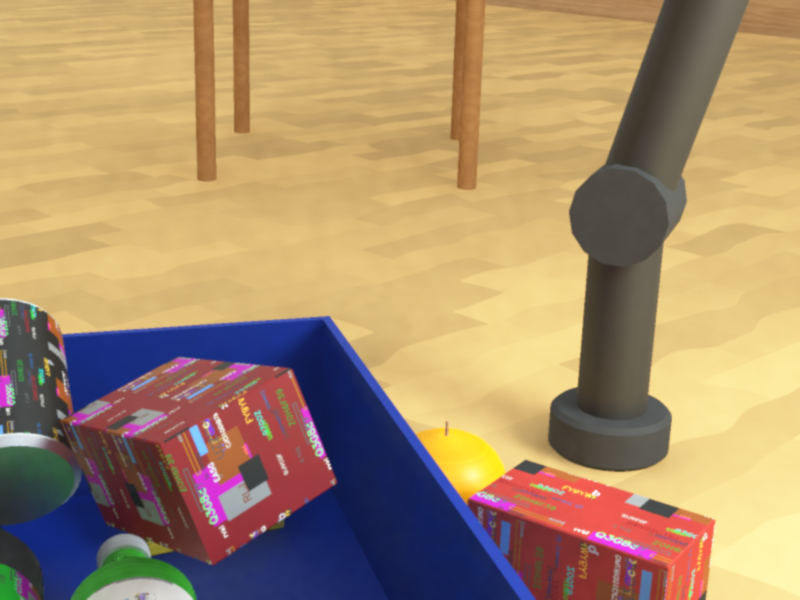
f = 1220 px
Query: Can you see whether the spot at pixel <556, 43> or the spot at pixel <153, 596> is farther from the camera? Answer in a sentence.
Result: Out of the spot at pixel <556, 43> and the spot at pixel <153, 596>, the one further from the camera is the spot at pixel <556, 43>.
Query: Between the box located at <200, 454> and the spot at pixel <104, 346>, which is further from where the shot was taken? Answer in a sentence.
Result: Of the spot at pixel <104, 346> and the box located at <200, 454>, the more remote from the camera is the spot at pixel <104, 346>.
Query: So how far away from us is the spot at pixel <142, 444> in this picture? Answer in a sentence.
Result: In camera coordinates, the spot at pixel <142, 444> has a depth of 56.2 cm.
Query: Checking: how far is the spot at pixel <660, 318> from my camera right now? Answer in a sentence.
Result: The spot at pixel <660, 318> has a depth from the camera of 124.9 cm.
